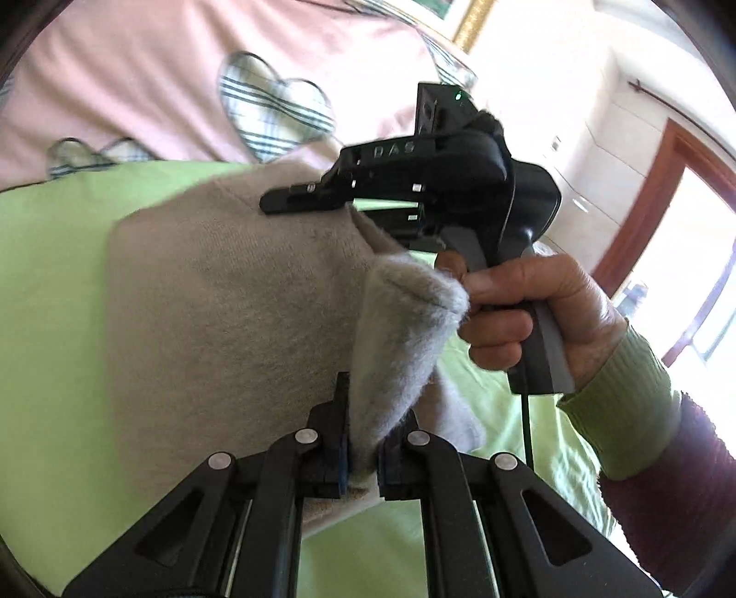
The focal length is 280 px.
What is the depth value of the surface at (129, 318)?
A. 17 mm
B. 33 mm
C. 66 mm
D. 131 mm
D
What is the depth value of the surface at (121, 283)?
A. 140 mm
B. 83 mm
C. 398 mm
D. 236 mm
A
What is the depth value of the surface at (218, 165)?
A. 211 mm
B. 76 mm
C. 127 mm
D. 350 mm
D
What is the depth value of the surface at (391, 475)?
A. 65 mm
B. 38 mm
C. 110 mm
A
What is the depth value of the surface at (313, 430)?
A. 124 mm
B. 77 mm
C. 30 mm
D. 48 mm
B
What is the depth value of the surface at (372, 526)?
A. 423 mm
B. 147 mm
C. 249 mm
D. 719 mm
B
